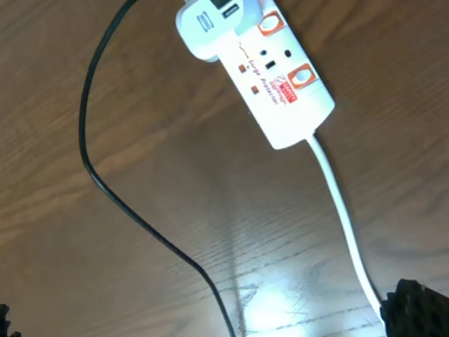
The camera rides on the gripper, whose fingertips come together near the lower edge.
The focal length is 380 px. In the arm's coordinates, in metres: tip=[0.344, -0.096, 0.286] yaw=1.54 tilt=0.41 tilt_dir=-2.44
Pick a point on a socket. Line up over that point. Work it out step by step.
Socket: pixel (280, 68)
Where the gripper would land: (269, 184)
Error right in the image ≈ 0.008 m
Error up in the image ≈ 0.108 m
Image right, in the arm's axes = (cos(yaw), sin(yaw)) = (cos(1.54), sin(1.54)) = (0.031, 1.000)
Image up, in the arm's axes = (-sin(yaw), cos(yaw)) = (-1.000, 0.031)
Move = error right × image right + error up × image up = 0.008 × (0.031, 1.000) + 0.108 × (-1.000, 0.031) = (-0.108, 0.011) m
New position = tip + move = (0.344, -0.096) + (-0.108, 0.011) = (0.236, -0.085) m
Length of the move = √((-0.108)² + 0.011²) = 0.109 m
Lined up before the move (within 0.02 m)? 0.109 ≥ 0.02, so no
